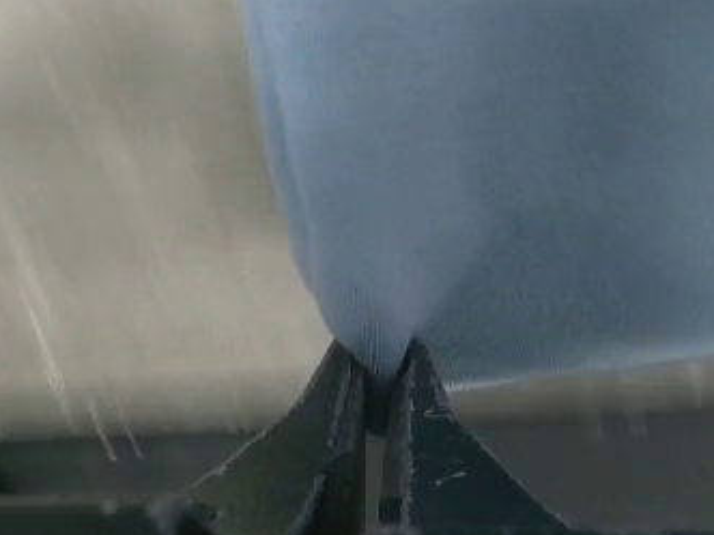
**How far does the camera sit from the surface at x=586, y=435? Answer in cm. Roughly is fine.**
21 cm

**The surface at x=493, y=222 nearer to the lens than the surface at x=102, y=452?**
yes

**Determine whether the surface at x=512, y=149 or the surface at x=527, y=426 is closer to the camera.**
the surface at x=512, y=149

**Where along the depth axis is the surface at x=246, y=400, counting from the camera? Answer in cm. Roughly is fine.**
20 cm

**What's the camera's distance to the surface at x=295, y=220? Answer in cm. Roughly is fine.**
17 cm

